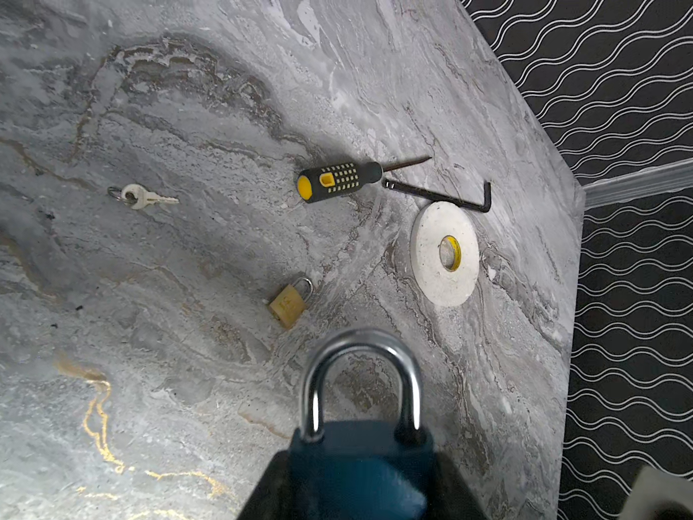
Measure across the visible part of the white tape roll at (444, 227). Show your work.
Actual span ≈ 11.6 cm
Edges: (445, 202), (445, 305)
Span in the image = 305 - 202 = 103 px
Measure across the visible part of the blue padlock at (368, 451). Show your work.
Actual span ≈ 3.6 cm
Edges: (290, 454), (434, 450)
Span in the image = √((434 - 290)² + (454 - 450)²) = 144 px
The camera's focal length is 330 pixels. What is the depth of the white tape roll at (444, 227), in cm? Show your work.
Depth = focal length · actual span / span in the image = 330 · 11.6 / 103 = 37.2 cm
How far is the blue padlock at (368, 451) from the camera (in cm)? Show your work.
Depth = focal length · actual span / span in the image = 330 · 3.6 / 144 = 8.2 cm
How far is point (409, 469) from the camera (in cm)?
8.1
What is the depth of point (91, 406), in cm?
19.7
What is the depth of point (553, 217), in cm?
61.5
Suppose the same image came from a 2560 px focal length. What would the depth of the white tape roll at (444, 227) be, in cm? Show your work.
Depth = focal length · actual span / span in the image = 2560 · 11.6 / 103 = 288.3 cm
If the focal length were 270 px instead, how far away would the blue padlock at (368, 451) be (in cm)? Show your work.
Depth = focal length · actual span / span in the image = 270 · 3.6 / 144 = 6.8 cm
